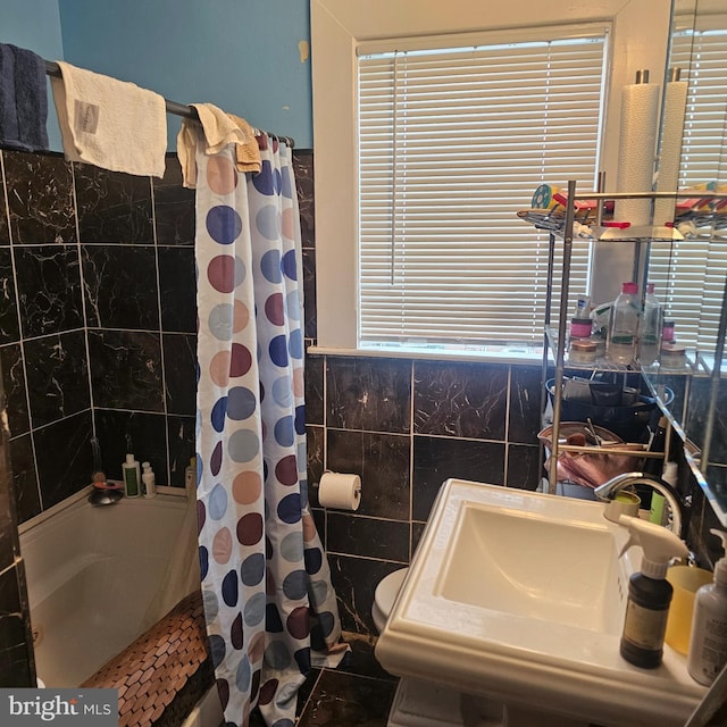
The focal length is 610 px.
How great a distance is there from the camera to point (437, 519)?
1341 millimetres

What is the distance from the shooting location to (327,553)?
227 centimetres

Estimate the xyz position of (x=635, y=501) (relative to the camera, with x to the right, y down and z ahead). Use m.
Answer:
(0.61, 0.31, 1.35)

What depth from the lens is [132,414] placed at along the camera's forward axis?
94.0 inches

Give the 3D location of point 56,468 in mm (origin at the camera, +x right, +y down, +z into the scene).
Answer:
(-1145, 392, 2260)

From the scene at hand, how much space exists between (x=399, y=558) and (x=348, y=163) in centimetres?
138

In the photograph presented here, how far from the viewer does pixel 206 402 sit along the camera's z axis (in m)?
1.64

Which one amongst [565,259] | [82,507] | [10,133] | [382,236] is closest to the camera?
[10,133]

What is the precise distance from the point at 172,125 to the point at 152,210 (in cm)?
30

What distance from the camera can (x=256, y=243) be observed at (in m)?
1.82

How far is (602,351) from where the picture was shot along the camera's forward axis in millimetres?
1454

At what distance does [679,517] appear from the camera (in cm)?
117

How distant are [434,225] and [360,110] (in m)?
0.43

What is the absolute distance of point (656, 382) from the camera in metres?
1.36

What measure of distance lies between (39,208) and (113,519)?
121 centimetres

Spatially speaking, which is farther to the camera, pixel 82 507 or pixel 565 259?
pixel 82 507

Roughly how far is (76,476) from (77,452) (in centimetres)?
9

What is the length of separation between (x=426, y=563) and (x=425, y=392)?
0.91 meters

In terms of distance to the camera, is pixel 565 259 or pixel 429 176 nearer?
pixel 565 259

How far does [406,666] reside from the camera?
38.7 inches

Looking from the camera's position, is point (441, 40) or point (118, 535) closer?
point (441, 40)

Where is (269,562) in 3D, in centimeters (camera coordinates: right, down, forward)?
(-32, 67, 204)

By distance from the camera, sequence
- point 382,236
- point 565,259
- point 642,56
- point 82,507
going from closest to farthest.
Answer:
1. point 565,259
2. point 642,56
3. point 382,236
4. point 82,507
